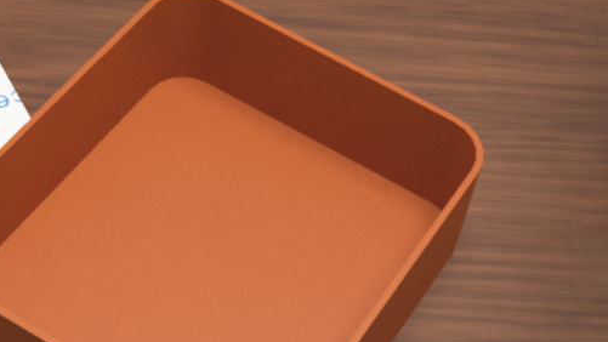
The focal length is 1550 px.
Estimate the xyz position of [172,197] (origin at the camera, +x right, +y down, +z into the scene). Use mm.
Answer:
(-83, 17, 987)

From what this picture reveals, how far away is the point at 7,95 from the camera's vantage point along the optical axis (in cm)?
102.9

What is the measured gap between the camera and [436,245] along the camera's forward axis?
0.913 meters

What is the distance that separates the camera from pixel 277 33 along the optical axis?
97.9 cm

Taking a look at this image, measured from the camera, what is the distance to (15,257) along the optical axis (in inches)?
37.18

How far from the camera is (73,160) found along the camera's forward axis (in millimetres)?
984

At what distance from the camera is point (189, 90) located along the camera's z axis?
1045 millimetres

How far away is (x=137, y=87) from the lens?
102.0 cm

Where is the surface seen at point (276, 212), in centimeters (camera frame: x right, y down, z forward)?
(-1.8, 2.7, 98.8)

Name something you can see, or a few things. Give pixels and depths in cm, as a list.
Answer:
- bin (199, 239): 96.8 cm

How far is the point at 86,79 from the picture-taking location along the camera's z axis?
0.942 meters
